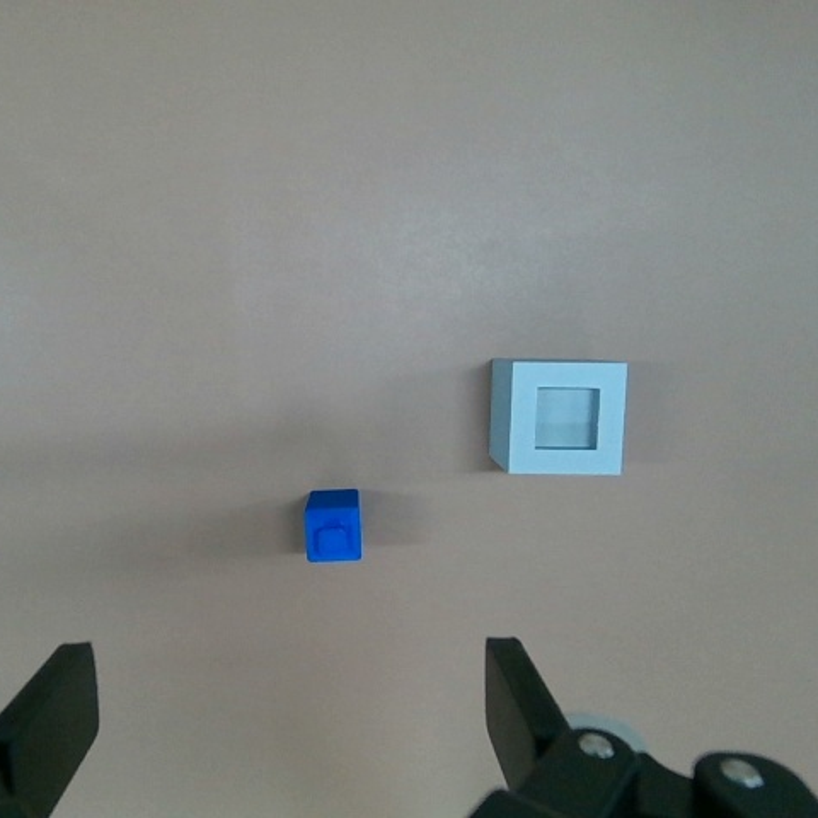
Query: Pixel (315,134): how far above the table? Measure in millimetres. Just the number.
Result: 0
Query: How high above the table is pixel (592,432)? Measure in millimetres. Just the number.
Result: 72
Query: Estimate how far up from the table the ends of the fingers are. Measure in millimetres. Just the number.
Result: 455
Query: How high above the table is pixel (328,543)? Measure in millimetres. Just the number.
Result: 79
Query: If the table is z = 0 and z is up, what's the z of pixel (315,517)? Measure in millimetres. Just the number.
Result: 71
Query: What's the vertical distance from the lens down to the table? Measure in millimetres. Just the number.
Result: 602
